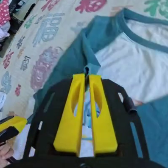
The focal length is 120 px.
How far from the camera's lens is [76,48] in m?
0.280

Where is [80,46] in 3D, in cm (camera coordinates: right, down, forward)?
(-0.8, -8.9, 27.8)

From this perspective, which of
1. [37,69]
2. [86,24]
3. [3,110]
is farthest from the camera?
[3,110]

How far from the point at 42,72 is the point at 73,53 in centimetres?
12.5

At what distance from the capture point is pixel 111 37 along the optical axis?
0.807 feet

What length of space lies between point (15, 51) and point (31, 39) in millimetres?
146

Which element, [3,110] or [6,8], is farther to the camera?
[6,8]

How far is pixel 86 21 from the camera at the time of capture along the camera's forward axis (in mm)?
311

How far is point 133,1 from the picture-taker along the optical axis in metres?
0.244

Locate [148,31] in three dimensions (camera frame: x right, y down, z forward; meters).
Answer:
(0.131, -0.106, 0.205)

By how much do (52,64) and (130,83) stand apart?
22.3cm

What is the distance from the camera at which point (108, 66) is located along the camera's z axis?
9.27 inches

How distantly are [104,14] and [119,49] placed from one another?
12.8 centimetres

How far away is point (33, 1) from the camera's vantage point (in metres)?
1.693

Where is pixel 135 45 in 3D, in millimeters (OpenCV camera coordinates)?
(102, -75, 214)

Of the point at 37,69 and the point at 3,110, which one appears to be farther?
the point at 3,110

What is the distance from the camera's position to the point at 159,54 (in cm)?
18.4

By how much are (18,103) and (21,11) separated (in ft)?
6.535

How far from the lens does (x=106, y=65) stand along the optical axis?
0.240 m

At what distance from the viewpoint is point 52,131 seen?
6.9 cm

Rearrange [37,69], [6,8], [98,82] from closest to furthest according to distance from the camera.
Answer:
[98,82]
[37,69]
[6,8]

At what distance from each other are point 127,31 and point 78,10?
0.706 feet

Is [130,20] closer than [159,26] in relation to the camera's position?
No
